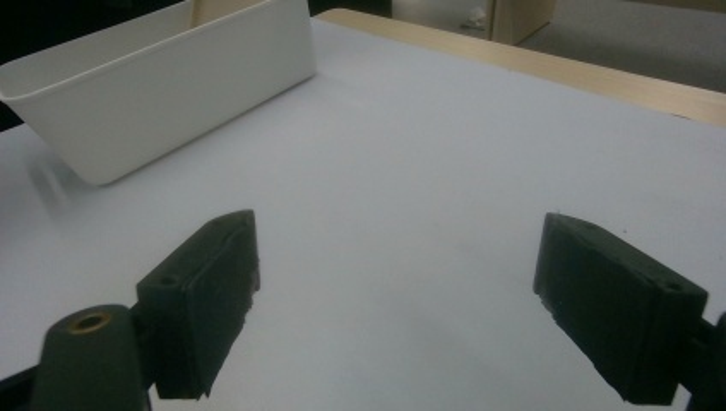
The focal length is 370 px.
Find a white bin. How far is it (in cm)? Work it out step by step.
Pixel: (119, 93)
Edges: (35, 130), (310, 35)
Span in the image = sqrt((310 - 35)^2 + (130 - 35)^2) = 291 px
Physical span: about 25.4 cm
Depth = focal length * physical span / span in the image = 370 * 25.4 / 291 = 32.3 cm
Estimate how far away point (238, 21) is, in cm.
33.7
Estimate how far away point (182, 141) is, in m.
0.351
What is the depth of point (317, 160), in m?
0.321
